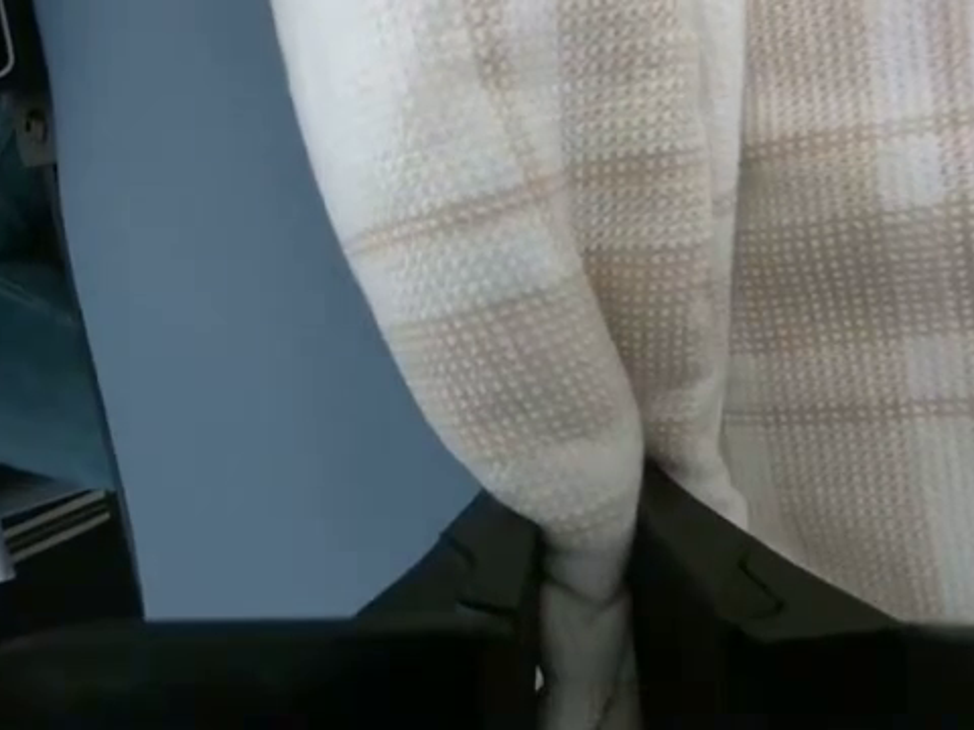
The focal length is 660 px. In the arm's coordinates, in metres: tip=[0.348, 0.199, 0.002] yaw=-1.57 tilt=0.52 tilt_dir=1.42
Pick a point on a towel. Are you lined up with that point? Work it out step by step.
Towel: pixel (585, 516)
Going straight down, the gripper lands at: (603, 465)
Error right in the picture ≈ 0.011 m (measured parallel to the ground, though from here the point appears left of the landing spot)
Error up in the picture ≈ 0.009 m (measured parallel to the ground, though from here the point appears below the landing spot)
Picture right, in the arm's axes = (cos(yaw), sin(yaw)) = (cos(-1.57), sin(-1.57)) = (0.001, -1.000)
Picture up, in the arm's axes = (-sin(yaw), cos(yaw)) = (1.000, 0.001)
Move = error right × picture right + error up × picture up = 0.011 × (0.001, -1.000) + 0.009 × (1.000, 0.001) = (0.009, -0.011) m
Goal = tip + move = (0.348, 0.199) + (0.009, -0.011) = (0.357, 0.188) m
Distance to move = √(0.009² + (-0.011)²) = 0.014 m
Lined up (within 0.02 m)? 0.014 < 0.02, so yes
